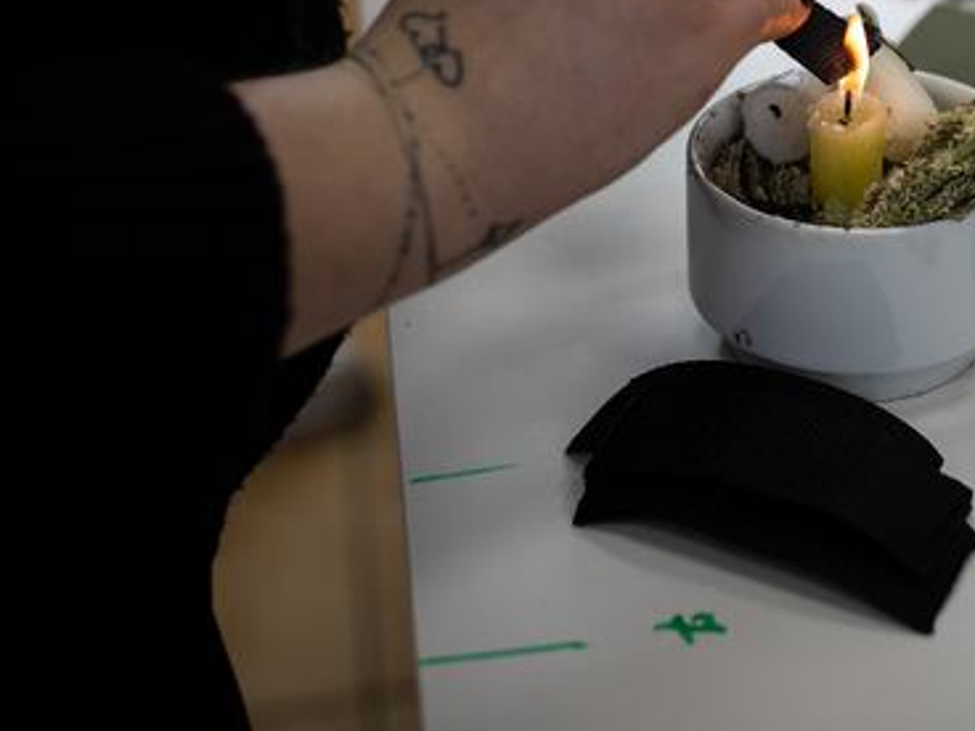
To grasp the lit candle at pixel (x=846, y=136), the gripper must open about 1 inch.
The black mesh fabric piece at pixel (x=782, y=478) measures 2 inches across.
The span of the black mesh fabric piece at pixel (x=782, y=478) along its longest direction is 5 inches.
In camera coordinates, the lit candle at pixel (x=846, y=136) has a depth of 33 inches.
